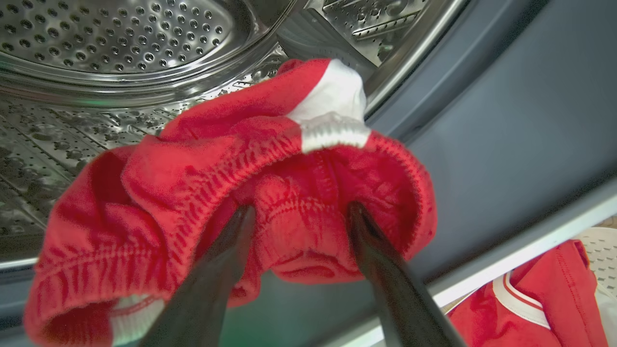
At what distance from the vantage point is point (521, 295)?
0.733 feet

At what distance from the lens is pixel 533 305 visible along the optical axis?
0.709 feet

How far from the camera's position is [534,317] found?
214 mm

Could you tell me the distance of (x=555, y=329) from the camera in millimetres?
202
